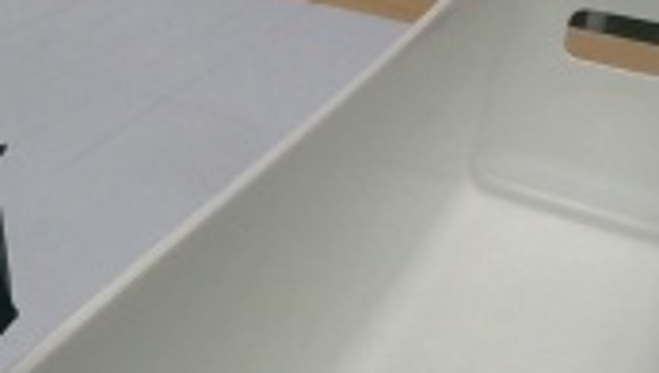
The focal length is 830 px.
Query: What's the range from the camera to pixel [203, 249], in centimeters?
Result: approximately 16.4 cm
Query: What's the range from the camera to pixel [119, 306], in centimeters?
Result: approximately 14.5 cm
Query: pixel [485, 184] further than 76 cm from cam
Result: no
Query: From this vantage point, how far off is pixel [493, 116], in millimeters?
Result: approximately 338 mm
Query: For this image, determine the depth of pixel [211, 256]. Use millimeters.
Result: approximately 167 mm
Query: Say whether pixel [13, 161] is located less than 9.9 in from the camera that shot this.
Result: no
